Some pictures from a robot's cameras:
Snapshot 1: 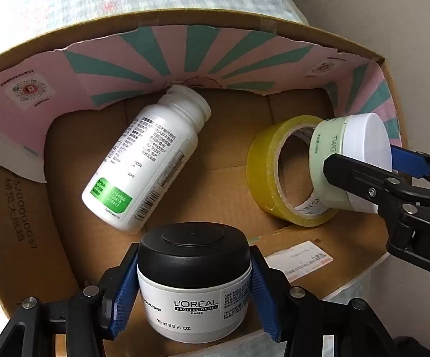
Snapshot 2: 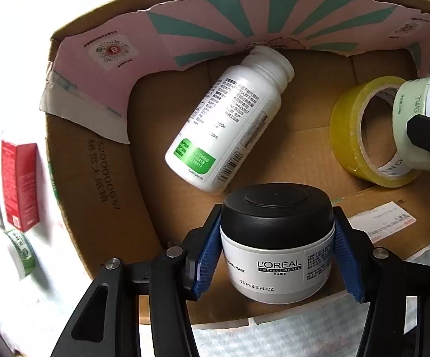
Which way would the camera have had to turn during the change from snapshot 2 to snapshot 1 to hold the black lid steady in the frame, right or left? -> Left
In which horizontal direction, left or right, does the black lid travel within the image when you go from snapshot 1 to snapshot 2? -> Right
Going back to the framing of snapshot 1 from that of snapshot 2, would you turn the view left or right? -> Right
